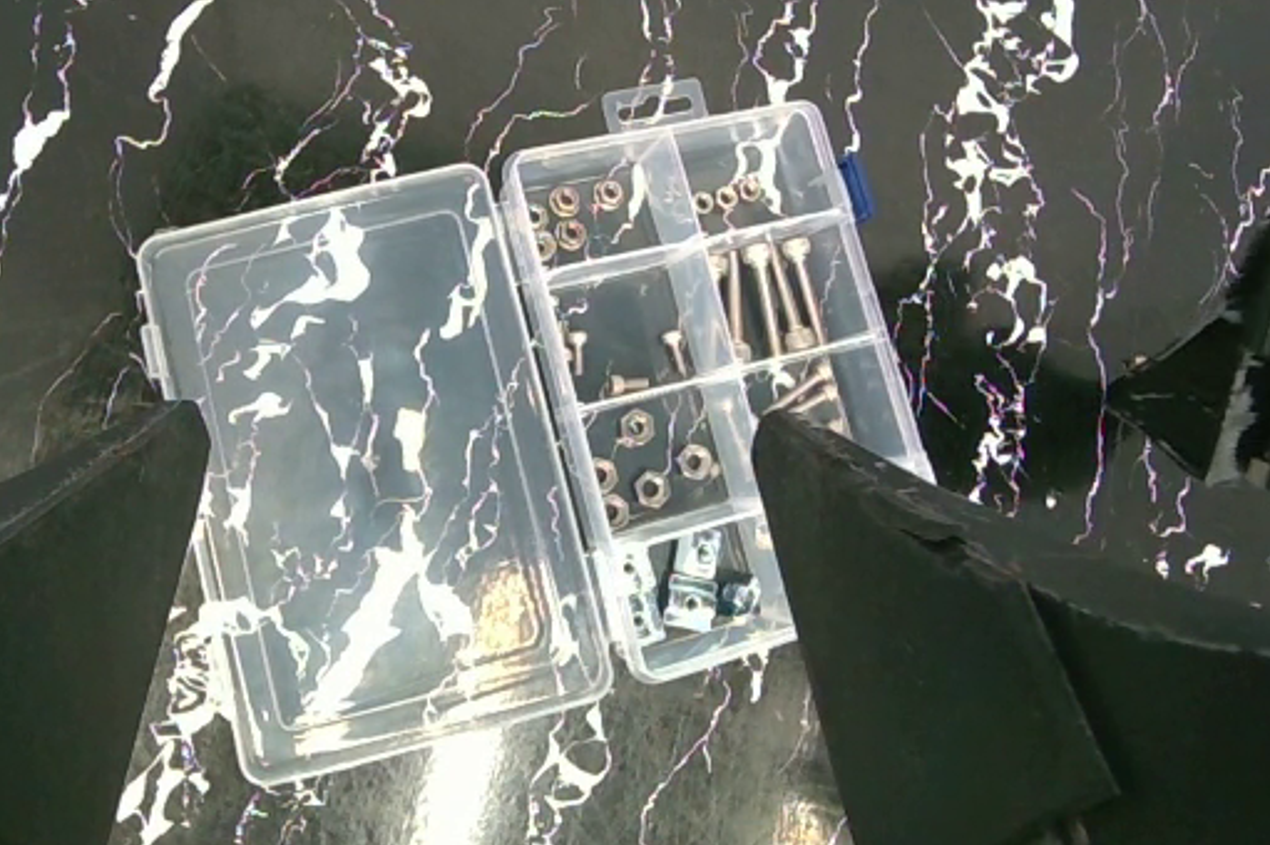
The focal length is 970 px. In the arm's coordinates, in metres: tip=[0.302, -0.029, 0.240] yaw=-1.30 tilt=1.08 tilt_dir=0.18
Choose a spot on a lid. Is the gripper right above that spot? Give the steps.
Lid: pixel (393, 552)
Where the gripper would land: (378, 485)
Gap right in the picture: about 0.006 m
Gap up in the picture: about -0.026 m
Picture right, in the arm's axes = (cos(yaw), sin(yaw)) = (cos(-1.30), sin(-1.30)) = (0.267, -0.964)
Picture up, in the arm's axes = (-sin(yaw), cos(yaw)) = (0.964, 0.267)
Move = gap right * picture right + gap up * picture up = 0.006 * (0.267, -0.964) + (-0.026) * (0.964, 0.267) = (-0.023, -0.013) m
New position = tip + move = (0.302, -0.029) + (-0.023, -0.013) = (0.279, -0.042) m
Length of the move = sqrt((-0.023)^2 + (-0.013)^2) = 0.026 m
Lined up (within 0.02 m)? 0.026 >= 0.02, so no
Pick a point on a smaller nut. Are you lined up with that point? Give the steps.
Smaller nut: pixel (652, 488)
Where the gripper would land: (378, 485)
Gap right in the picture: about 0.108 m
Gap up in the picture: about 0.000 m
Picture right, in the arm's axes = (cos(yaw), sin(yaw)) = (cos(-1.30), sin(-1.30)) = (0.267, -0.964)
Picture up, in the arm's axes = (-sin(yaw), cos(yaw)) = (0.964, 0.267)
Move = gap right * picture right + gap up * picture up = 0.108 * (0.267, -0.964) + 0.000 * (0.964, 0.267) = (0.029, -0.104) m
New position = tip + move = (0.302, -0.029) + (0.029, -0.104) = (0.331, -0.133) m
Length of the move = sqrt(0.029^2 + (-0.104)^2) = 0.108 m
Lined up (within 0.02 m)? 0.108 >= 0.02, so no
